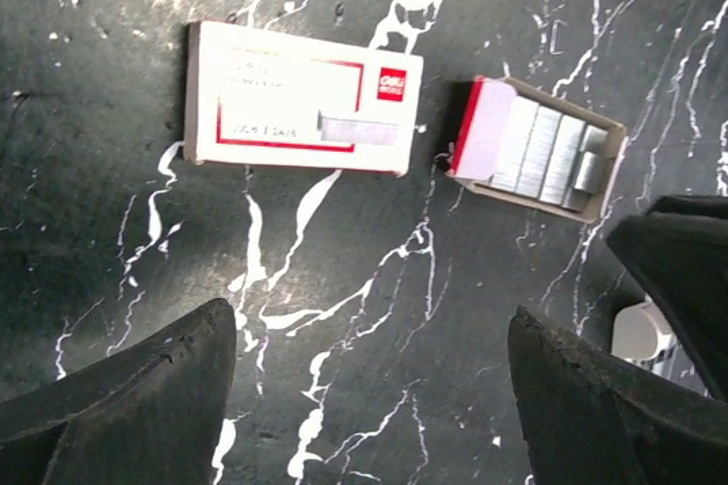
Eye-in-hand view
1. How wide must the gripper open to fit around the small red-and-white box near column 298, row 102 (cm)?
3.6 cm
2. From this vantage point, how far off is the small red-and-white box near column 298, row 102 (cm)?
16.8 cm
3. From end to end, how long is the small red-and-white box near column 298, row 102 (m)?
0.069 m
